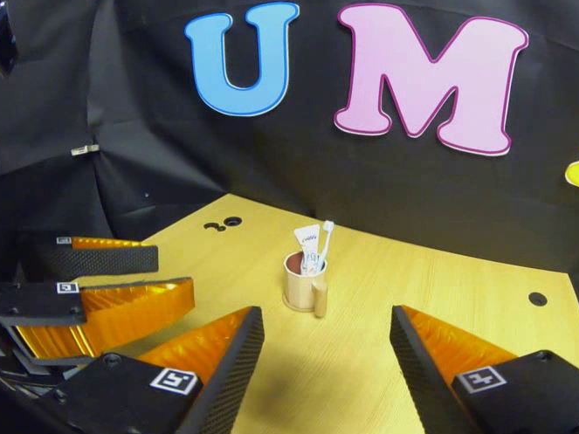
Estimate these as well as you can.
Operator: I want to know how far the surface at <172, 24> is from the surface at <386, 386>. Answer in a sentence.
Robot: The distance is about 41.0 in.
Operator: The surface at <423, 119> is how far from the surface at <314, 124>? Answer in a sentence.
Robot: I get 9.4 in.
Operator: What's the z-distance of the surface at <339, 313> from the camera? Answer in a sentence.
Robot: The depth is 19.9 in.
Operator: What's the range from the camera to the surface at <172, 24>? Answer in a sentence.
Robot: That's 21.8 in.
